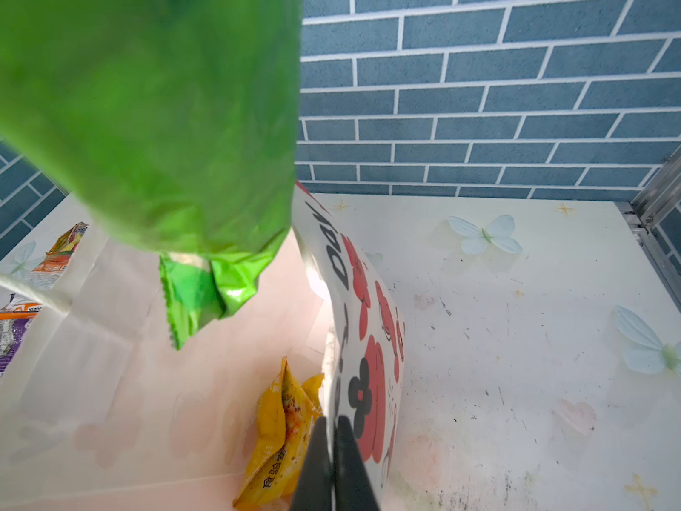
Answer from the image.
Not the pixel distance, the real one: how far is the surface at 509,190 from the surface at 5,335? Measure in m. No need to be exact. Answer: 0.81 m
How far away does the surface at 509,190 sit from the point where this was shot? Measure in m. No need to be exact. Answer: 0.54 m
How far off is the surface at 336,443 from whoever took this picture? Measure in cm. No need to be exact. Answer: 8 cm
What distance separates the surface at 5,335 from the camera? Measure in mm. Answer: 369 mm
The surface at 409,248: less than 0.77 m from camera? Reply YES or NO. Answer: YES
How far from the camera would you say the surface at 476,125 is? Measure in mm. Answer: 466 mm
